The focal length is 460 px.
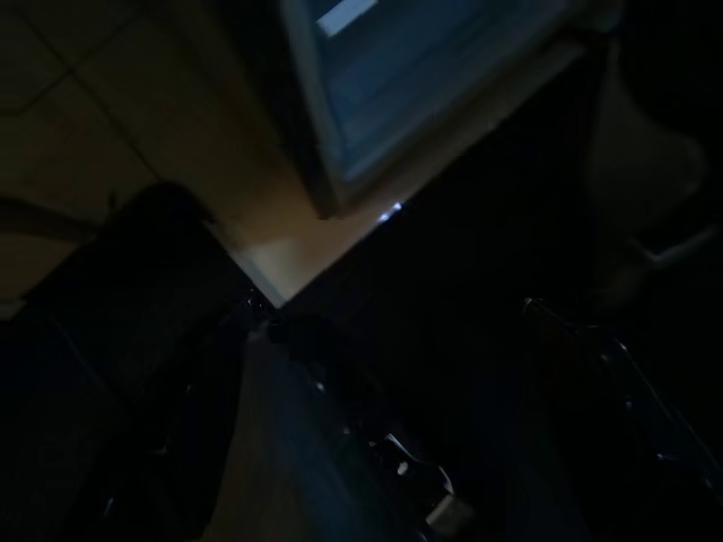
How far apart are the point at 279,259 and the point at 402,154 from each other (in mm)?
185

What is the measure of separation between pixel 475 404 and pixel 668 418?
46.0cm

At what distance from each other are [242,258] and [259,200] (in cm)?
7.1

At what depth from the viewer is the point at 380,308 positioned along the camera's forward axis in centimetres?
52.1

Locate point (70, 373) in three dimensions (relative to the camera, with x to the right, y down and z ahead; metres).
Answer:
(-0.333, 0.117, 0.510)

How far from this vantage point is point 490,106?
0.56m

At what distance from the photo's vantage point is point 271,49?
199 mm

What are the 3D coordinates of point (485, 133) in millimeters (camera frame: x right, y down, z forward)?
(143, -165, 561)

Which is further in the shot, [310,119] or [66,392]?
[66,392]

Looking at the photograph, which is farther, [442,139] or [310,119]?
[442,139]

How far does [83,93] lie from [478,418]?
620 millimetres

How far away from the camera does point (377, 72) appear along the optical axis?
0.43 m

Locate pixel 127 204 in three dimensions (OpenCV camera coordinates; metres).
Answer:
(-0.289, -0.077, 0.547)

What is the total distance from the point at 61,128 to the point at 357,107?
1.292 feet

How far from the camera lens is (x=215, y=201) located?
21.46 inches

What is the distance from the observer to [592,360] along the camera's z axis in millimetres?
81

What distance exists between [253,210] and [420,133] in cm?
21.1

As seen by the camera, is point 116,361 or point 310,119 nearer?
point 310,119

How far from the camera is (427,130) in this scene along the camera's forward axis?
1.700 ft

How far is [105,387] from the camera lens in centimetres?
50.6

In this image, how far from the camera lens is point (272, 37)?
0.632 feet
